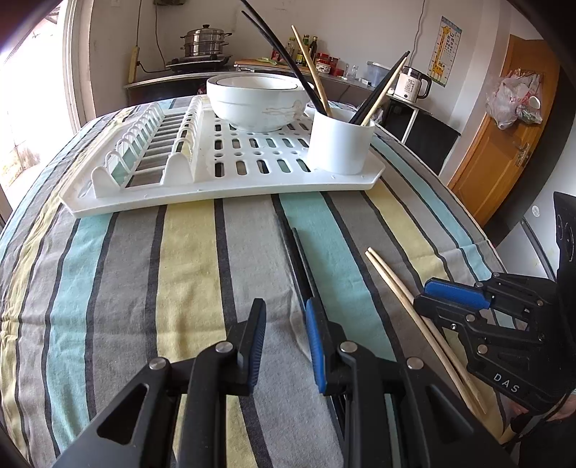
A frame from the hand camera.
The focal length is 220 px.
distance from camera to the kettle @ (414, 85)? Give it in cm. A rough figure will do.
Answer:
86 cm
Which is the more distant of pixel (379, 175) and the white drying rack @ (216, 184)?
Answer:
pixel (379, 175)
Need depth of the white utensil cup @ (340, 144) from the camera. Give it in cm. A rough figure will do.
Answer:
20 cm
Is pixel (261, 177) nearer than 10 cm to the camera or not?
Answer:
no
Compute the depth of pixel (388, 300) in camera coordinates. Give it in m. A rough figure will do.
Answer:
0.15 m
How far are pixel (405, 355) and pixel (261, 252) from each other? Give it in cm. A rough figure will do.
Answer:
13 cm
